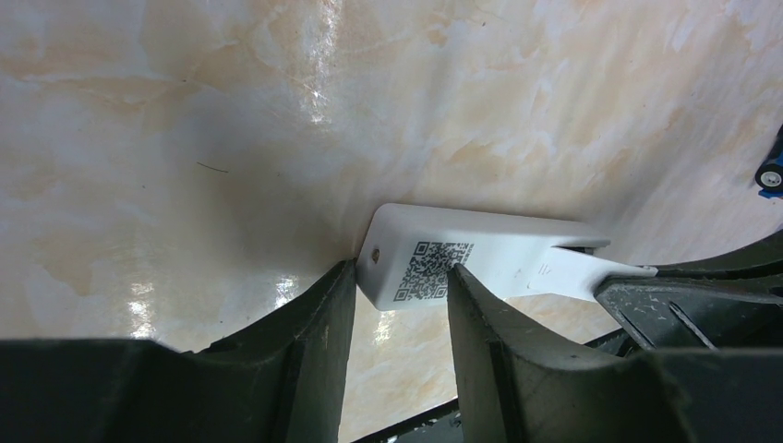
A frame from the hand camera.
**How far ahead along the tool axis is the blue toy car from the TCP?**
0.187 meters

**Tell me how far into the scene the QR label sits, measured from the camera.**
0.142 meters

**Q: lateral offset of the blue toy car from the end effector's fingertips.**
right 0.344 meters

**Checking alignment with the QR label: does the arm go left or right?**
right

